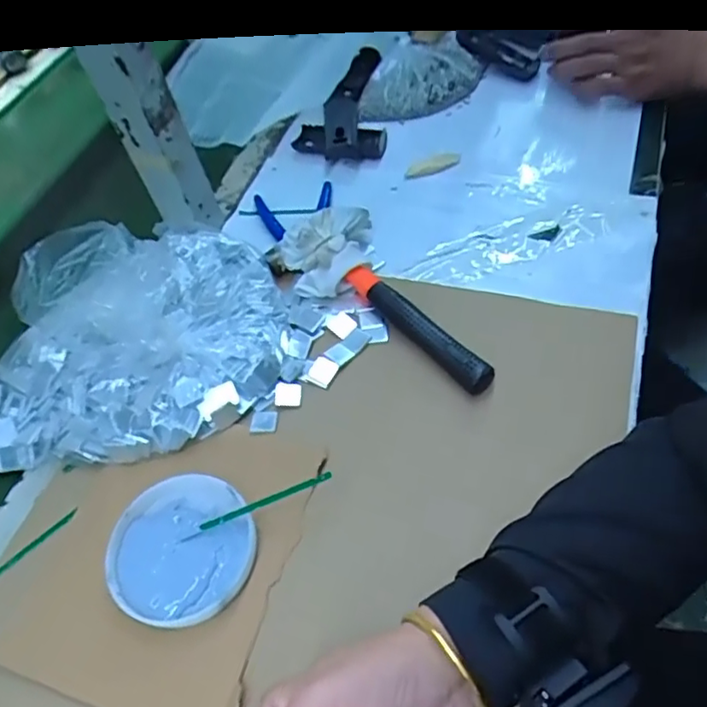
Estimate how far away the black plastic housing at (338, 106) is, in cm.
70.7
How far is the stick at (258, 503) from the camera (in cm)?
41.6
